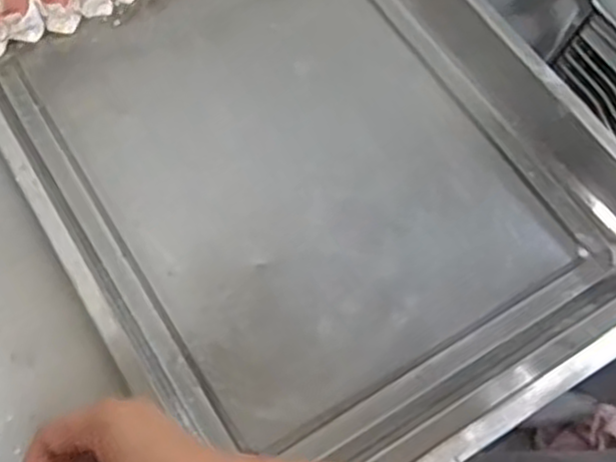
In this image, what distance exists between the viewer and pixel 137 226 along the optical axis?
57.2cm

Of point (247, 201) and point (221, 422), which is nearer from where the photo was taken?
point (221, 422)

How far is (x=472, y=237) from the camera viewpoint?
614 mm

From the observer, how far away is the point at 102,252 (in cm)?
55.9

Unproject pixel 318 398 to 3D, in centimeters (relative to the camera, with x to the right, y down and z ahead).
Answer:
(0.5, 11.0, 54.2)

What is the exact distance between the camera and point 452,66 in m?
0.665

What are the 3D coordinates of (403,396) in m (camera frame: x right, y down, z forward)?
(0.061, 0.109, 0.554)

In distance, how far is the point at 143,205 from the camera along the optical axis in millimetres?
580

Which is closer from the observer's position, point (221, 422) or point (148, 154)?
point (221, 422)

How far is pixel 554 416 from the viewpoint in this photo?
1.401m

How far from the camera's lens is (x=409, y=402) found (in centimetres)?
55.3

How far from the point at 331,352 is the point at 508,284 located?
140 mm

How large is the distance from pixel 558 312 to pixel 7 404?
38.4 centimetres

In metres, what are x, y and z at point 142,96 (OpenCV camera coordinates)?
(-0.132, -0.107, 0.616)

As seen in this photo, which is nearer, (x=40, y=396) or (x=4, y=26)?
(x=40, y=396)

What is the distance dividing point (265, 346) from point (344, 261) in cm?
8.8

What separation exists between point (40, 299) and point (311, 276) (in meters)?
0.192

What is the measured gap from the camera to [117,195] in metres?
0.579

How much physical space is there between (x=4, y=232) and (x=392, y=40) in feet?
1.155

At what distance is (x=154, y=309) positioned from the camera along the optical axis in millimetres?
547

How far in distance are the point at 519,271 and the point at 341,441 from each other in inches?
7.24
